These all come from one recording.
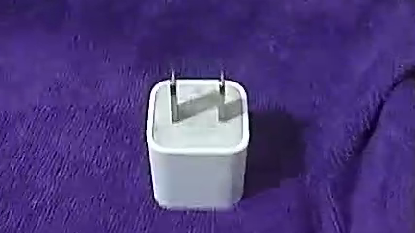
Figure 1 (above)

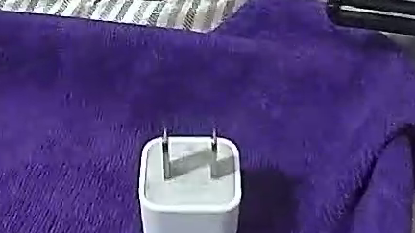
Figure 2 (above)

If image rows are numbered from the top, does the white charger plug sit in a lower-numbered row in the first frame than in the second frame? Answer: yes
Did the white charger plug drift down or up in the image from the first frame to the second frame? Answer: down
